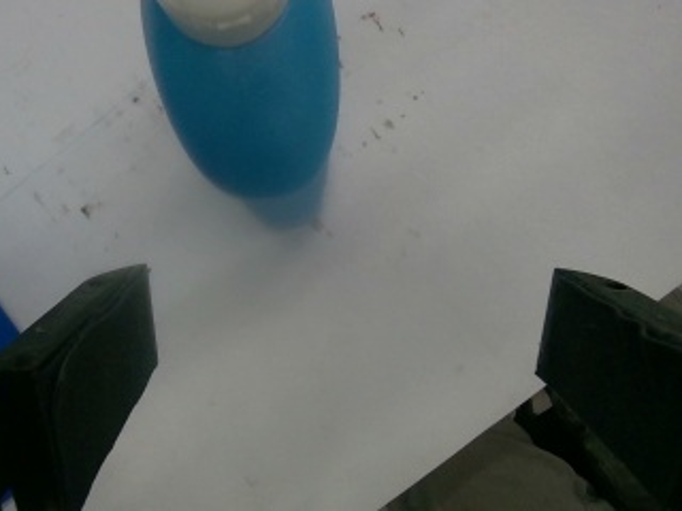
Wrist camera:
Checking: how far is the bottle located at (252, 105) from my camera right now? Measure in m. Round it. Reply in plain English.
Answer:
The bottle located at (252, 105) has a depth from the camera of 0.12m.
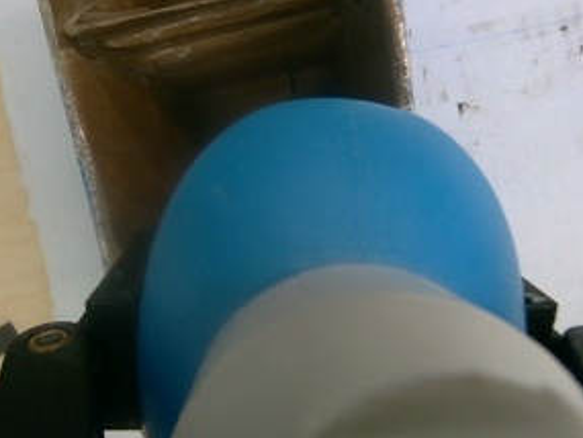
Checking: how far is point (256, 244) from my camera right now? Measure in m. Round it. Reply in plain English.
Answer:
Point (256, 244) has a depth from the camera of 0.08m.
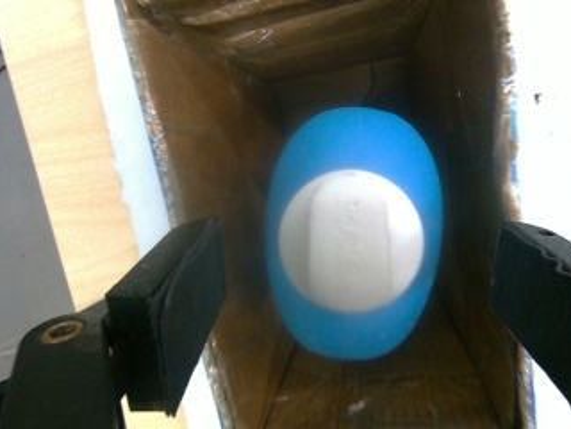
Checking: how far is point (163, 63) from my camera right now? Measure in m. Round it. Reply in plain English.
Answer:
Point (163, 63) has a depth from the camera of 0.13m.
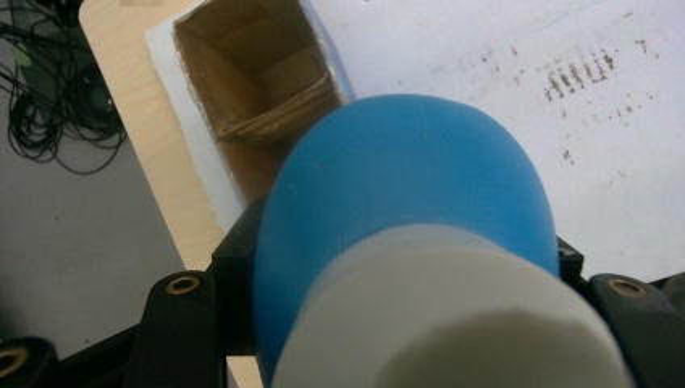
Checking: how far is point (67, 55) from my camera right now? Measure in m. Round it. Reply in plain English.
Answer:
Point (67, 55) has a depth from the camera of 1.11m.
